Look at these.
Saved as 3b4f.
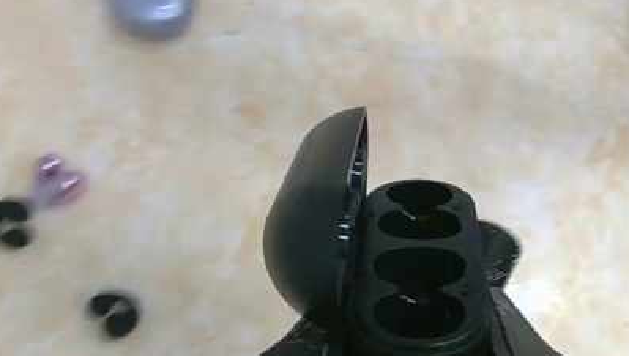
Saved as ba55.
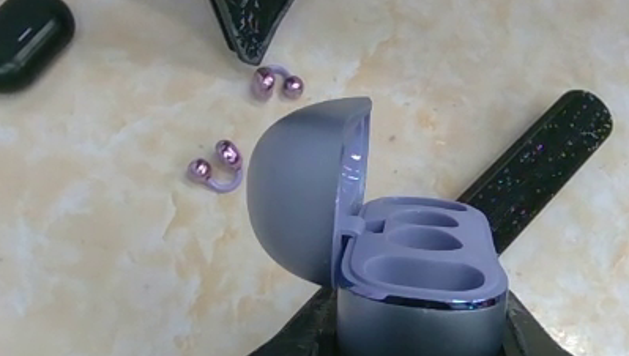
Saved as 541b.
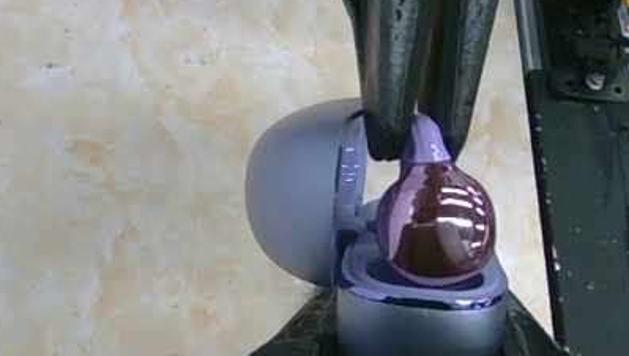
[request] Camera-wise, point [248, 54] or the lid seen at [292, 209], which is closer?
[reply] lid seen at [292, 209]
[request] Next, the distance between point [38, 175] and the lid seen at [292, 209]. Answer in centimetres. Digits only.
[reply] 31.8
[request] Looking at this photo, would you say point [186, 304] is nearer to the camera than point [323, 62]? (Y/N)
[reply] Y
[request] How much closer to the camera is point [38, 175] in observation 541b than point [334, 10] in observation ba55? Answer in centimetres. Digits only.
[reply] 6.7
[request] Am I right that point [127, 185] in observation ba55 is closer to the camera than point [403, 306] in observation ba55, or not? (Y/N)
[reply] N
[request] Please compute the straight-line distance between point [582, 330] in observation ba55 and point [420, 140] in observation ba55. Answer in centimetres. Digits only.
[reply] 14.8
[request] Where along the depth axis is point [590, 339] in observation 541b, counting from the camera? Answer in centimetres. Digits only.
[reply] 40.2
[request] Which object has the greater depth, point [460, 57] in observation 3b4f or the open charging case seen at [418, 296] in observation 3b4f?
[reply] point [460, 57] in observation 3b4f
